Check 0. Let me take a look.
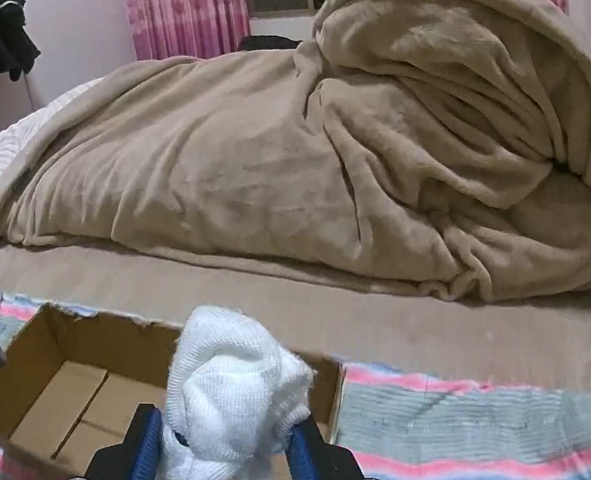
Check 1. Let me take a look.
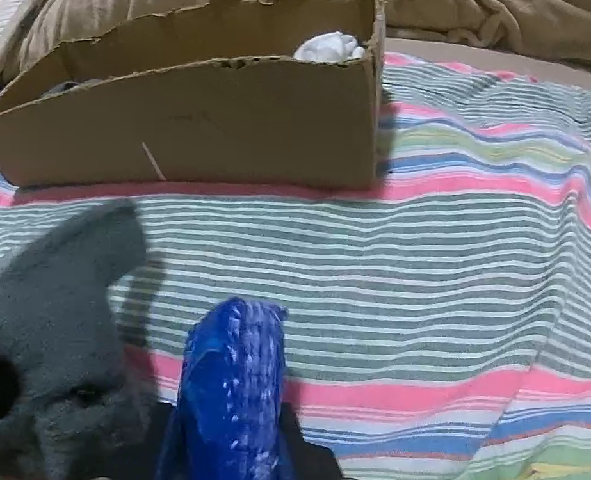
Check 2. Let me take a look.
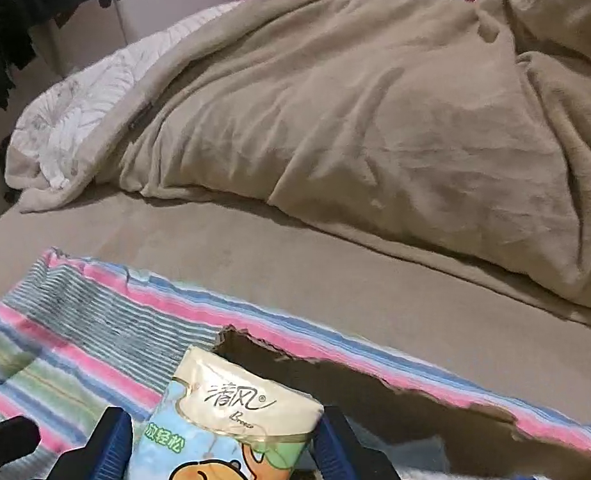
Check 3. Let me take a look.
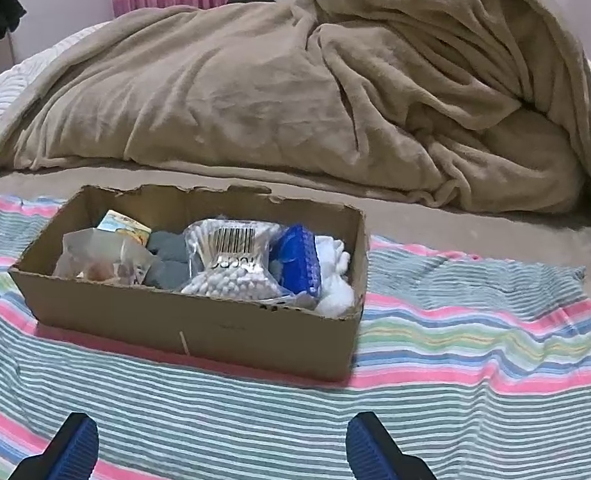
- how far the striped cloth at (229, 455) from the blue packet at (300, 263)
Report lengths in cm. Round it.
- 14 centimetres
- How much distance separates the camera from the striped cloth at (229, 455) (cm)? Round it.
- 21 centimetres
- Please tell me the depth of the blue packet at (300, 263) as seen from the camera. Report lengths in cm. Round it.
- 27 centimetres
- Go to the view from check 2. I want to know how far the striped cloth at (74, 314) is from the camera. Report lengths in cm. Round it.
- 33 centimetres
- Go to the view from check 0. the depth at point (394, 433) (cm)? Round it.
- 27 centimetres
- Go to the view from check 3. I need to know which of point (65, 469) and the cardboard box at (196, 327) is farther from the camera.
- The cardboard box at (196, 327)
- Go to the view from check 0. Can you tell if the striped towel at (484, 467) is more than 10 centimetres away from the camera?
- Yes
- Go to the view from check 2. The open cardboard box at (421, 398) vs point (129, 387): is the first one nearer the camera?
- Yes
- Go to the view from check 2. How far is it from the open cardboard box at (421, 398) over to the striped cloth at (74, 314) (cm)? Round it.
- 31 centimetres
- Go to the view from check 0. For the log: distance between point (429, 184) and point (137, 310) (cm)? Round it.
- 36 centimetres
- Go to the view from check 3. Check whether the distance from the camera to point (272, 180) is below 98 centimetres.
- Yes
